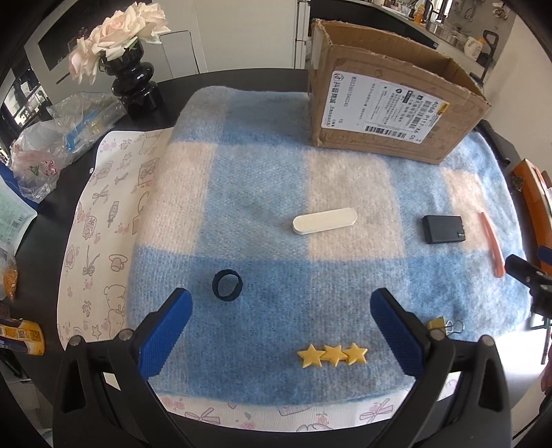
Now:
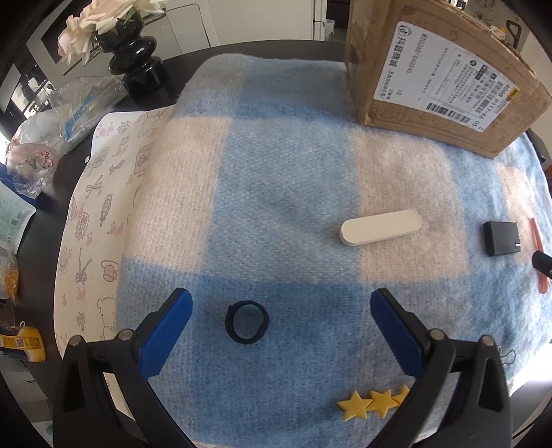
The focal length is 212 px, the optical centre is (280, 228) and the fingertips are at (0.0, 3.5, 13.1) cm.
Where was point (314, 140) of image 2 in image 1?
[277, 160]
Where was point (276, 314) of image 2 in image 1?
[248, 281]
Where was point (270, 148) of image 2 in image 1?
[245, 167]
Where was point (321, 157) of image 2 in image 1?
[282, 173]
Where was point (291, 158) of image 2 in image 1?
[259, 174]
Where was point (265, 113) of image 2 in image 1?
[242, 140]
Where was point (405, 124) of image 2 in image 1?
[351, 144]
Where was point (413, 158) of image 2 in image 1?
[355, 169]
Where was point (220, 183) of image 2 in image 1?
[209, 193]
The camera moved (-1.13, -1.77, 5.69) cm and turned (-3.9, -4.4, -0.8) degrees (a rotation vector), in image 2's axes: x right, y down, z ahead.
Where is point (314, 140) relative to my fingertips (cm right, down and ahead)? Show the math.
Same point in image 1: (277, 160)
Lens distortion: too large to triangulate
Estimated depth ≈ 14.8 cm
Right of the camera ≈ 2.5 cm
Down from the camera ≈ -6.6 cm
Offset = (right, down, depth) - fingertips = (2.5, -6.6, 14.8) - (0.0, 3.5, 13.1) = (2.5, -10.1, 1.7) cm
Between the fingers? no
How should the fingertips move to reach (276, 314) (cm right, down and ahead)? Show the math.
Same point in image 1: (248, 281)
Lens distortion: small
Corrected for the turn = (248, 281) rotated by (3.9, 4.4, 0.8) degrees = (264, 265)
Disparity in y = 265 - 314 = -49 px
Pixels from centre = 265 - 228 = 37 px
Depth = (focal length · move down - pixels from centre · move ahead) / disparity = (212 · (-1.77) - 37 · 5.69) / (-49) = (-375.24 - 210.53) / (-49) = -585.77 / (-49) = 12.0 cm
Right of the camera ≈ -0.2 cm
Down from the camera ≈ 5.1 cm
Offset = (right, down, depth) - fingertips = (-0.2, 5.1, 12.0) - (0.0, 3.5, 13.1) = (-0.2, 1.6, -1.1) cm
Between the fingers? maybe
